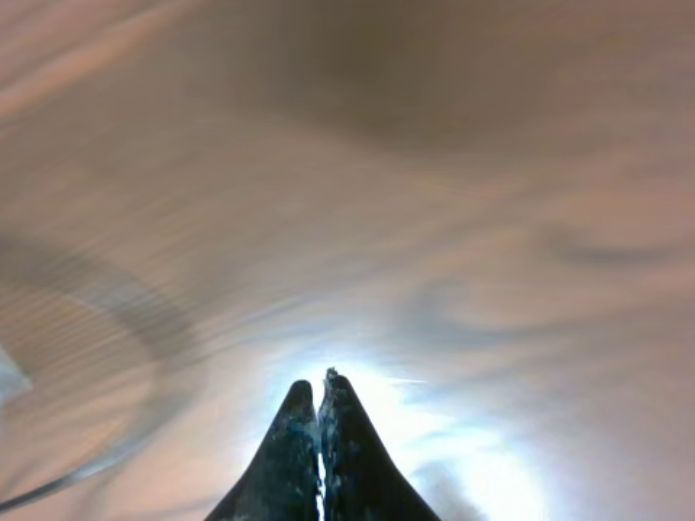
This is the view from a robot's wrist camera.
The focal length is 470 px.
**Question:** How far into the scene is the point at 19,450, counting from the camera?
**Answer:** 25.5 cm

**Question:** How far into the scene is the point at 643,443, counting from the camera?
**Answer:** 24.5 cm

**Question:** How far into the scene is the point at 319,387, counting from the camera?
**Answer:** 24.7 cm

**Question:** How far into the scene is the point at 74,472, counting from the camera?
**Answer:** 25.5 cm

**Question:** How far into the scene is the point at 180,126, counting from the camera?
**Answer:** 23.8 cm

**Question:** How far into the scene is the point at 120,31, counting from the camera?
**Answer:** 23.5 cm

